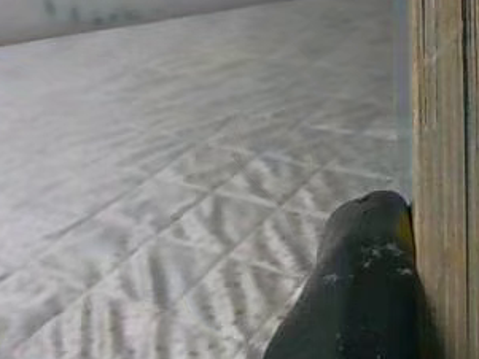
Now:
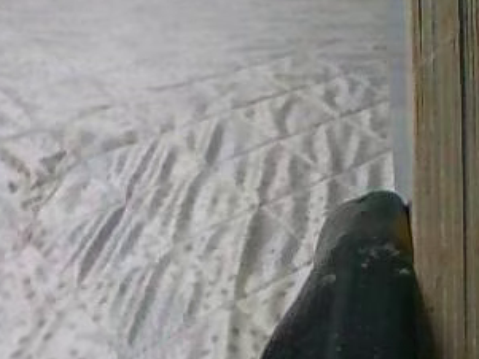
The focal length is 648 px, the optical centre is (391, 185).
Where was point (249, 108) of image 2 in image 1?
[175, 226]
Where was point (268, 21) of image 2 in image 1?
[145, 117]
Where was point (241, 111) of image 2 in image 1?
[167, 233]
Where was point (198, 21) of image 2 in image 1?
[64, 138]
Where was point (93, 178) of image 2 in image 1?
out of view
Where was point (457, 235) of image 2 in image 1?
moved
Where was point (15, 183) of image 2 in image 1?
out of view
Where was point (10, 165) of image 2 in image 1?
out of view
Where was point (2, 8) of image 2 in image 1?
out of view
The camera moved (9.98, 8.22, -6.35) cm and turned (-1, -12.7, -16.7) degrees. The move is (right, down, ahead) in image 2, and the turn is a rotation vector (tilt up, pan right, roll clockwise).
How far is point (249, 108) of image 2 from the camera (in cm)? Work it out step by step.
In image 1: (175, 226)
Lens distortion: small
Corrected for the turn = (175, 226) rotated by (1, 12.7, 16.7) degrees = (323, 173)
Disparity in x = 323 - 249 = 74 px
Pixels from centre = 323 - 391 = -68 px
Depth = (focal length * move right - pixels from centre * move ahead) / disparity = (648 * 9.98 - (-68) * (-6.35)) / 74 = (6467.04 - 431.8) / 74 = 6035.24 / 74 = 81.6 cm
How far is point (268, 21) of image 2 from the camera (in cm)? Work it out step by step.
In image 1: (145, 117)
Lens distortion: small
Corrected for the turn = (145, 117) rotated by (1, 12.7, 16.7) degrees = (326, 65)
Disparity in x = 326 - 268 = 58 px
Pixels from centre = 326 - 391 = -65 px
Depth = (focal length * move right - pixels from centre * move ahead) / disparity = (648 * 9.98 - (-65) * (-6.35)) / 58 = (6467.04 - 412.75) / 58 = 6054.29 / 58 = 104.4 cm
